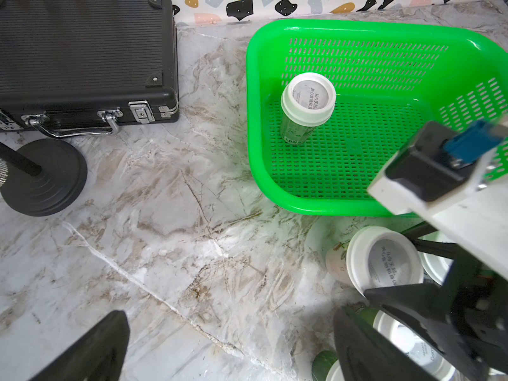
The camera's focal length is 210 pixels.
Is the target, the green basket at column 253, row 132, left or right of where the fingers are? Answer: Right
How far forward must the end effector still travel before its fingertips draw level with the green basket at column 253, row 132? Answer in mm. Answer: 186 mm
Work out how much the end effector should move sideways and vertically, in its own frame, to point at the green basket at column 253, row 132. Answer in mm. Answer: Right: 27 mm, then up: 39 mm
